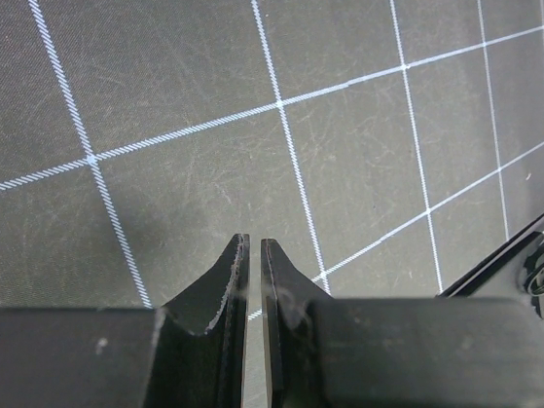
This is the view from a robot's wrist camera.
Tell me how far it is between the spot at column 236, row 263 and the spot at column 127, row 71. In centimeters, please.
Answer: around 11.1 cm
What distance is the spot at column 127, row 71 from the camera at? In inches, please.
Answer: around 6.7 in
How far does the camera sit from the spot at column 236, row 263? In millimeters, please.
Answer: around 113 mm
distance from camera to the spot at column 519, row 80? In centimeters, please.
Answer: around 35.1 cm
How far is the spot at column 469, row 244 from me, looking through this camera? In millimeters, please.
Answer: around 328 mm
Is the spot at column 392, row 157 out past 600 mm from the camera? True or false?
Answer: false
